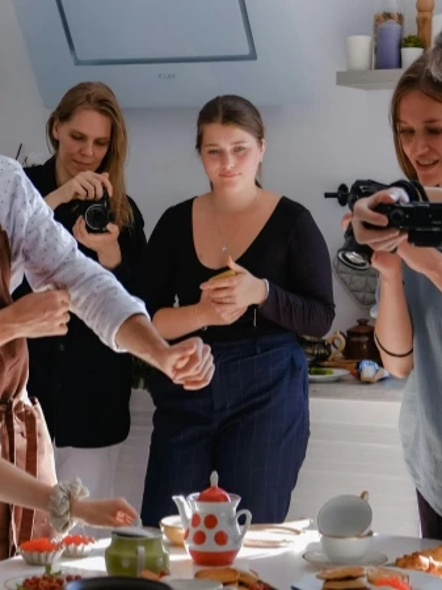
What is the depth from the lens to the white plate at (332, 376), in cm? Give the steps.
Edge pixels: (308, 375), (351, 375)
Actual size across the view ≈ 12.5 cm
Size in the image = 351 - 308 = 43 px
Focal length ≈ 1320 px
Distance from the camera = focal length * actual size / size in the image = 1320 * 12.5 / 43 = 383.7 cm
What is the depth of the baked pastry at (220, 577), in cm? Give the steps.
Edge pixels: (194, 576), (239, 576)
Actual size across the view ≈ 6.8 cm
Size in the image = 239 - 194 = 45 px
Distance from the camera = focal length * actual size / size in the image = 1320 * 6.8 / 45 = 199.5 cm
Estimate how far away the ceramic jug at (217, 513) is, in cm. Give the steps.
Edge pixels: (180, 494), (226, 566)
Actual size across the view ≈ 13.6 cm
Size in the image = sqrt((226 - 180)^2 + (566 - 494)^2) = 85 px
Distance from the camera = focal length * actual size / size in the image = 1320 * 13.6 / 85 = 211.2 cm
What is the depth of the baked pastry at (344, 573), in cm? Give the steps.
Edge pixels: (317, 575), (364, 571)
Actual size across the view ≈ 6.8 cm
Size in the image = sqrt((364 - 317)^2 + (575 - 571)^2) = 47 px
Distance from the camera = focal length * actual size / size in the image = 1320 * 6.8 / 47 = 191.0 cm
